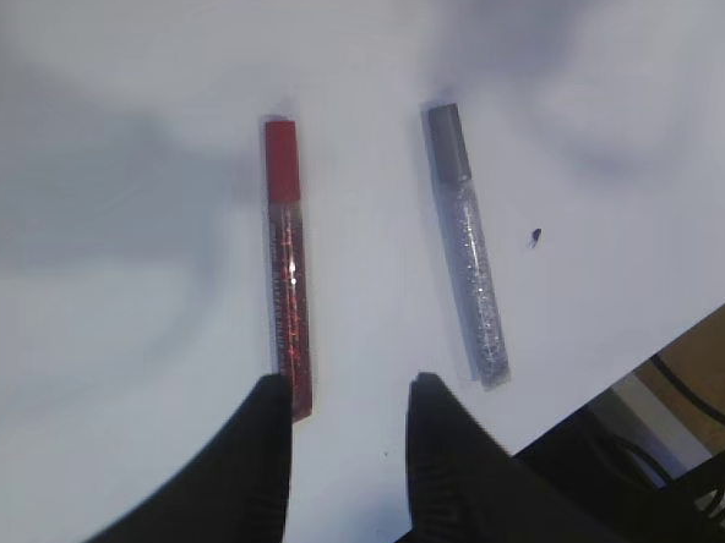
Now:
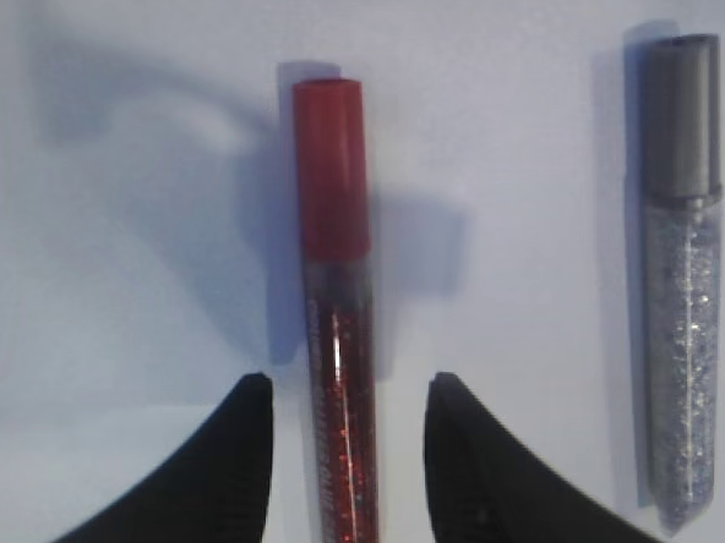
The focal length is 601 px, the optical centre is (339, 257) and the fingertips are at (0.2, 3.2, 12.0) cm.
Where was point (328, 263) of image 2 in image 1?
[281, 203]
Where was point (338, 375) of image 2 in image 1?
[285, 264]
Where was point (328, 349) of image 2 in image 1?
[280, 250]
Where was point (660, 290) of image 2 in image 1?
[451, 227]
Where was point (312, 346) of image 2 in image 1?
[273, 250]
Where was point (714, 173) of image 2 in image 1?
[465, 166]
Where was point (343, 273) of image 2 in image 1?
[287, 208]
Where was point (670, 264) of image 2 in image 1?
[453, 212]
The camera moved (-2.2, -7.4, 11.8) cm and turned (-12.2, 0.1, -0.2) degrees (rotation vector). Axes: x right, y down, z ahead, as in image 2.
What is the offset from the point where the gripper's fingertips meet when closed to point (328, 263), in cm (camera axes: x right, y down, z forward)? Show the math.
Match in image 1: (281, 203)
Lens distortion: small
With the camera's turn undone = (281, 203) rotated by (12.2, -0.1, 0.2) degrees = (278, 69)
Parallax in y = 69 - 263 = -194 px
Pixels from centre = 69 - 257 = -188 px
Depth = (focal length * move down - pixels from centre * move ahead) / parallax = (601 * (-7.4) - (-188) * 11.8) / (-194) = (-4447.4 - (-2218.4)) / (-194) = -2229 / (-194) = 11.5 cm
Right of the camera = (x - centre x) * depth / focal length = (328 - 339) * 11.5 / 601 = -0.2 cm
Down from the camera = (y - centre y) * depth / focal length = (263 - 257) * 11.5 / 601 = 0.1 cm
Offset = (right, down, depth) - fingertips = (-0.2, 0.1, 11.5) - (0.2, 3.2, 12.0) = (-0.4, -3.1, -0.5) cm
Would the fingertips close on that exact spot? no
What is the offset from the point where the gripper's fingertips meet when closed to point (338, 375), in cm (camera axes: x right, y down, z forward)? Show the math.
Match in image 1: (285, 264)
Lens distortion: small
With the camera's turn undone = (285, 264) rotated by (12.2, -0.1, 0.2) degrees = (283, 134)
Parallax in y = 134 - 375 = -241 px
Pixels from centre = 134 - 257 = -123 px
Depth = (focal length * move down - pixels from centre * move ahead) / parallax = (601 * (-7.4) - (-123) * 11.8) / (-241) = (-4447.4 - (-1451.4)) / (-241) = -2996 / (-241) = 12.4 cm
Right of the camera = (x - centre x) * depth / focal length = (338 - 339) * 12.4 / 601 = 0.0 cm
Down from the camera = (y - centre y) * depth / focal length = (375 - 257) * 12.4 / 601 = 2.4 cm
Offset = (right, down, depth) - fingertips = (0.0, 2.4, 12.4) - (0.2, 3.2, 12.0) = (-0.2, -0.8, 0.4) cm
Would the fingertips close on that exact spot? maybe
